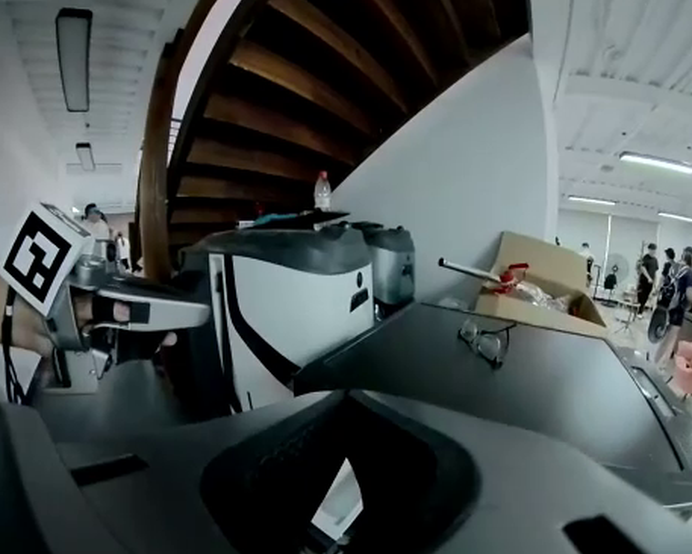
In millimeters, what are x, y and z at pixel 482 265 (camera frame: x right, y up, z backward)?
(923, 77, -1393)

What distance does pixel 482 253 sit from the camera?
1.38 m

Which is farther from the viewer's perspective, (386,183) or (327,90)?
(386,183)

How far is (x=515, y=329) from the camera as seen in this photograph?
19.86 inches

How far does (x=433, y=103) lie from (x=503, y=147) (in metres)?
0.57

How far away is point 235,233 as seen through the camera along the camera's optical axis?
2.162ft

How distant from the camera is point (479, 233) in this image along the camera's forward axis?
4.496 feet

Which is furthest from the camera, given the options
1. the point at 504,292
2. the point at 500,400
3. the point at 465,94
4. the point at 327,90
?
the point at 465,94

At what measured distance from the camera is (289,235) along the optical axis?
1.986 feet

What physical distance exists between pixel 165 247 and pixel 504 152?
86.10 inches

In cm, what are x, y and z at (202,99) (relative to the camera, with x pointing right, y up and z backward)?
(-60.9, 74.2, -71.9)

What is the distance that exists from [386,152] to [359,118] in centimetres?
35.1

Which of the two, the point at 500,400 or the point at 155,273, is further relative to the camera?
the point at 155,273

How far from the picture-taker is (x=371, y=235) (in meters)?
1.20

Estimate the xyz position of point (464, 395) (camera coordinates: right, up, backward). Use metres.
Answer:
(0.175, -0.178, -0.292)

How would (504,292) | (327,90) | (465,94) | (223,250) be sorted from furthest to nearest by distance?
(465,94), (327,90), (504,292), (223,250)

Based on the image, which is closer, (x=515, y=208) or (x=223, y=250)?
(x=223, y=250)

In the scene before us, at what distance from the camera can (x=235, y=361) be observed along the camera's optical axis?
0.64 metres

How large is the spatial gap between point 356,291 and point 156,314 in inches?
23.33

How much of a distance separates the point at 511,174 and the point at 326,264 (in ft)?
4.59

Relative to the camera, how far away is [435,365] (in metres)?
0.38

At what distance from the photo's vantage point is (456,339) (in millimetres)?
471

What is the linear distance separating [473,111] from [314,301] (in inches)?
63.26
